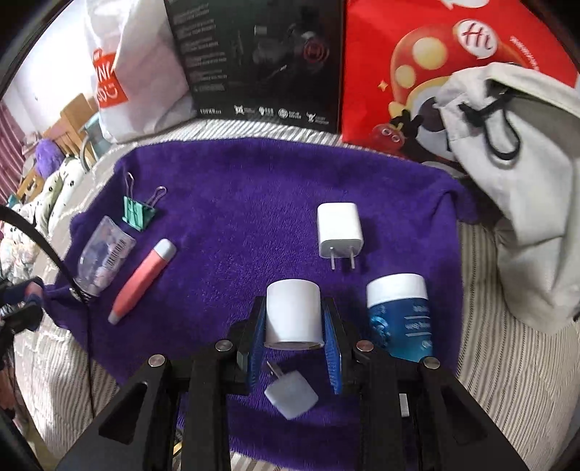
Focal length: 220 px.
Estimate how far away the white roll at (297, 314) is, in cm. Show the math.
True size ≈ 2.7 cm
Opposite edges: (266, 314), (321, 314)
Size in pixels = 321 - 266 = 55 px
Distance = focal length · true size / size in pixels = 220 · 2.7 / 55 = 10.8 cm
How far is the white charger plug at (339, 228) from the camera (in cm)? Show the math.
True size ≈ 3.6 cm
Opposite edges: (338, 202), (341, 257)
Size in pixels = √((341 - 338)² + (257 - 202)²) = 55 px
Distance = focal length · true size / size in pixels = 220 · 3.6 / 55 = 14.4 cm
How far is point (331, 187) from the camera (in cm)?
17.6
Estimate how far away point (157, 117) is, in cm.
24.5
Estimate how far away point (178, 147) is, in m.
0.19
